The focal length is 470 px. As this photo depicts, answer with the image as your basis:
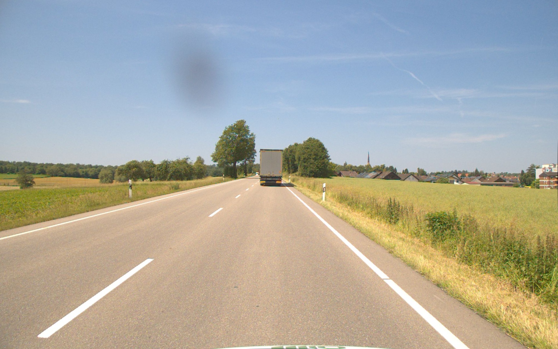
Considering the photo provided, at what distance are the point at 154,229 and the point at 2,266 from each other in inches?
203

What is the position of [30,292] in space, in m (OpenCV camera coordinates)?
(-3.24, 1.47, 6.01)

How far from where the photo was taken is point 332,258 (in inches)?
333

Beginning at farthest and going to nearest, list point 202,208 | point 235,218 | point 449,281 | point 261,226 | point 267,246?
point 202,208, point 235,218, point 261,226, point 267,246, point 449,281

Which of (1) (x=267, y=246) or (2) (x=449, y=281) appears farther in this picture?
(1) (x=267, y=246)

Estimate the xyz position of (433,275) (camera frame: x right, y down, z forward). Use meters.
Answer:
(2.26, 1.49, 7.11)

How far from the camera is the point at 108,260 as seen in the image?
26.7ft

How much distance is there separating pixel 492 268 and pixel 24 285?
25.7 feet

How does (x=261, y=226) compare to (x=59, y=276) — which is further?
(x=261, y=226)

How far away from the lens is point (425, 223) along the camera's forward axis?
14.0 m

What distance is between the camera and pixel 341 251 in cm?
933

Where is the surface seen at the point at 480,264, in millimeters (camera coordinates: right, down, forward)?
(3999, 1790, 9520)

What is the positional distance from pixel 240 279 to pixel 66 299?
2.30 metres

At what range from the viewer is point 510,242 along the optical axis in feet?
28.1

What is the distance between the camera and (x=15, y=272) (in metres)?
7.11

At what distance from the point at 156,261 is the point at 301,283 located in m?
2.77

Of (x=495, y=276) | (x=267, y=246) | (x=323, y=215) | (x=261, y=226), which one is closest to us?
(x=495, y=276)

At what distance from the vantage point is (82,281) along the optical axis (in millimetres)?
6512

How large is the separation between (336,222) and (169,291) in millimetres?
9218

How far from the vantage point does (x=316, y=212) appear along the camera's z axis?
1847 centimetres

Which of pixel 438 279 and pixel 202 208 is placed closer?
pixel 438 279

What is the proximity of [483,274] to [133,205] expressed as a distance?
16.1 m

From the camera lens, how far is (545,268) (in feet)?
25.4
